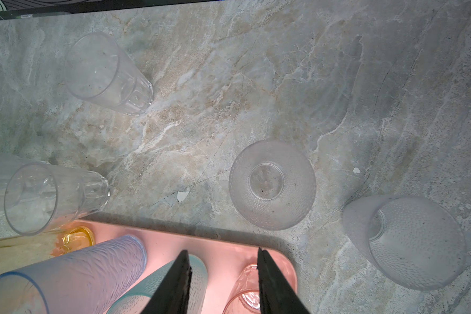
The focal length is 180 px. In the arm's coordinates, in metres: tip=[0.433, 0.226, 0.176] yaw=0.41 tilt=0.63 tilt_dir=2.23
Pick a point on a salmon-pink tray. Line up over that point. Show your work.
Salmon-pink tray: at (225, 257)
Where the gripper would land: (240, 214)
Error right in the image: about -0.022 m
Error up in the image: about -0.057 m
Image right, in the arm's axes = (cos(yaw), sin(yaw)) = (cos(0.41), sin(0.41)) = (0.917, 0.399)
Image up, in the arm's axes = (-sin(yaw), cos(yaw)) = (-0.399, 0.917)
Move = error right * image right + error up * image up = -0.022 * (0.917, 0.399) + (-0.057) * (-0.399, 0.917) = (0.003, -0.061) m
New position = tip + move = (0.433, 0.226) + (0.003, -0.061) = (0.436, 0.165) m
Distance to move = sqrt(0.003^2 + (-0.061)^2) = 0.061 m
Lined up before the move (within 0.02 m)? 0.061 >= 0.02, so no
